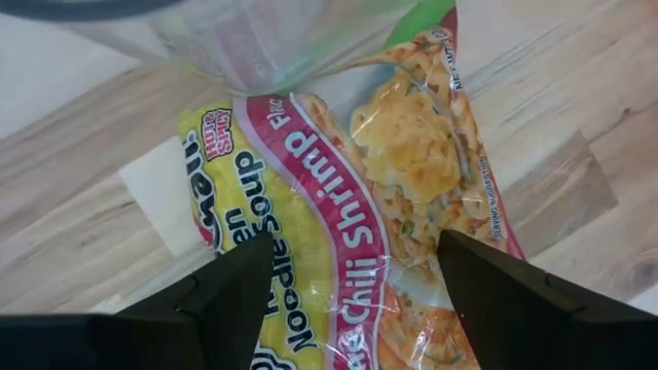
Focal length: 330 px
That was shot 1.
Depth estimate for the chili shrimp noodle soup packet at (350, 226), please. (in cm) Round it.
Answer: 10 centimeters.
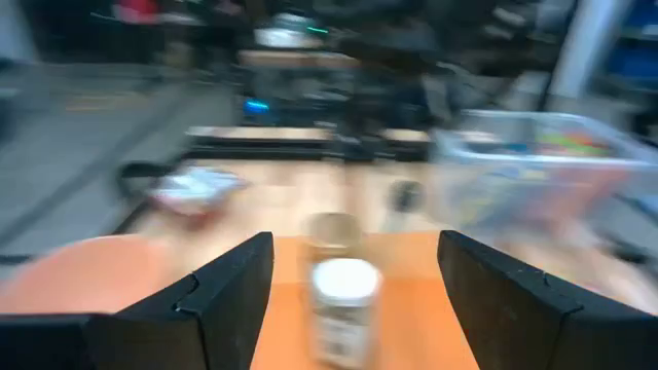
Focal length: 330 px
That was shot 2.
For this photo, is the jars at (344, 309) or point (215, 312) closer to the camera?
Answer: Point (215, 312).
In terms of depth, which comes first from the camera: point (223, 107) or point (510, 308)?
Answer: Point (510, 308).
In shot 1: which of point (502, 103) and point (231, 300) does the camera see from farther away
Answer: Point (502, 103).
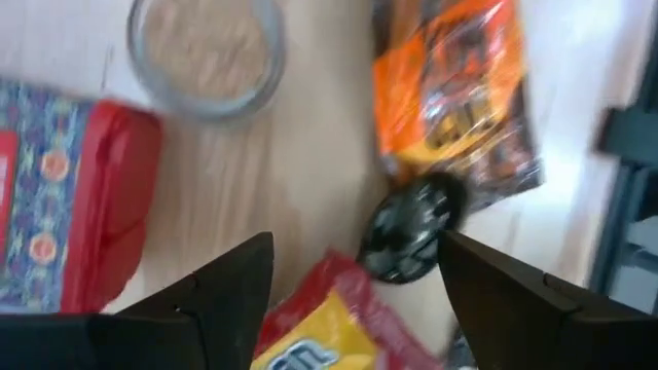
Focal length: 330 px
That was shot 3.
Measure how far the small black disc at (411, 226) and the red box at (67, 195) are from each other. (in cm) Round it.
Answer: 12 centimeters.
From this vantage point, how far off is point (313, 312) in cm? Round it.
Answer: 12 centimeters.
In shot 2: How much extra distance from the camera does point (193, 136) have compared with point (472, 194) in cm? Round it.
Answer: 34 centimeters.
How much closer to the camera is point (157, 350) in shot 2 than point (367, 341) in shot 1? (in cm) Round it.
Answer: 6 centimeters.
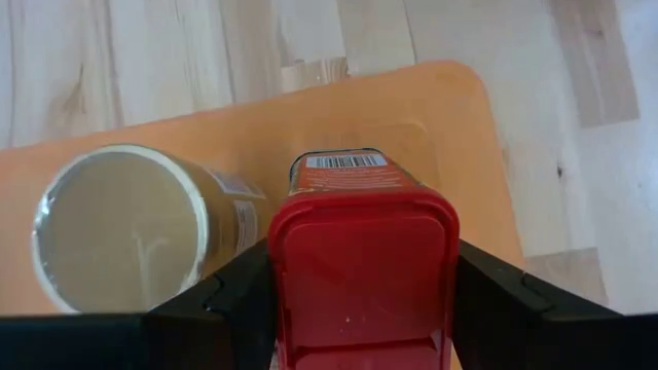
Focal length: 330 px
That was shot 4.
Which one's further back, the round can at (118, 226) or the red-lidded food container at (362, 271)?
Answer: The round can.
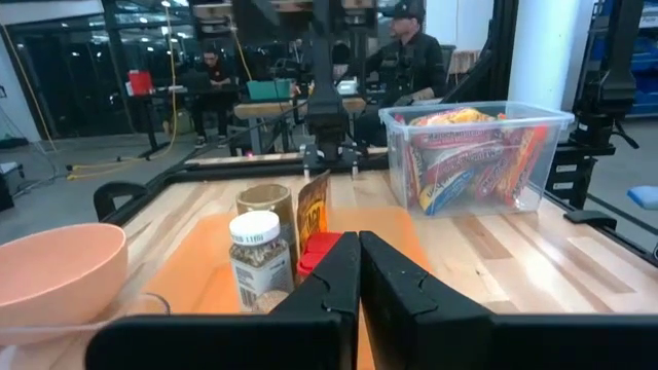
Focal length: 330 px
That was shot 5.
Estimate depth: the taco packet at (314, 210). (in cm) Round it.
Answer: 36 centimeters.
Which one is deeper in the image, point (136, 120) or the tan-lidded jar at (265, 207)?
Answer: Point (136, 120).
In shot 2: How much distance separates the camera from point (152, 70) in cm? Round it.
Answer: 441 centimeters.
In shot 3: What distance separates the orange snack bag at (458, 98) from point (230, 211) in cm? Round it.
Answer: 11 centimeters.
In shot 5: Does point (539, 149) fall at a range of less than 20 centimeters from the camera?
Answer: No.
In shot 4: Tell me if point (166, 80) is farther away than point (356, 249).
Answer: Yes.
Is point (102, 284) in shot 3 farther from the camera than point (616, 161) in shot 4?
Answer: No.
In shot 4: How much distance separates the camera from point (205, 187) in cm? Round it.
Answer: 11 centimeters.
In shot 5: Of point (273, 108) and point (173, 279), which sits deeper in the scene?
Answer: Point (273, 108).
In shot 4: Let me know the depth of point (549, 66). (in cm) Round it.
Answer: 21 centimeters.
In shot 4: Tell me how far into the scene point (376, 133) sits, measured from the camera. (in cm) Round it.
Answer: 21 centimeters.
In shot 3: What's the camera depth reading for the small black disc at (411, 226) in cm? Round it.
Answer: 15 centimeters.
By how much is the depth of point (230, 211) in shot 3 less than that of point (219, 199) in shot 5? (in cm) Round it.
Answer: 51 centimeters.
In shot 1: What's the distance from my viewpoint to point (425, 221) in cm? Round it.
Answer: 11 centimeters.
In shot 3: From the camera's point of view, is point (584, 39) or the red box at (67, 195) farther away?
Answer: Point (584, 39).
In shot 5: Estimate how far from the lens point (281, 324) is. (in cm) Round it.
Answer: 3 centimeters.
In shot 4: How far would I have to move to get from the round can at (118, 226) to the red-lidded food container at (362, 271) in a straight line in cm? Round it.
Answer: 8 centimeters.
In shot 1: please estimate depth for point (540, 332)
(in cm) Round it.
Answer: 6 centimeters.
